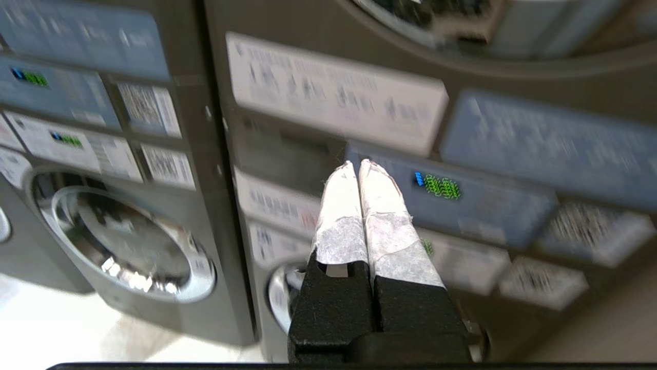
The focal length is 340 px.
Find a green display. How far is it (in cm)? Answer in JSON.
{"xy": [442, 187], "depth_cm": 46.3}
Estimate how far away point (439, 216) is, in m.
0.500
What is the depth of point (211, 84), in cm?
55.2
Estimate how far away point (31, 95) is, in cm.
61.0
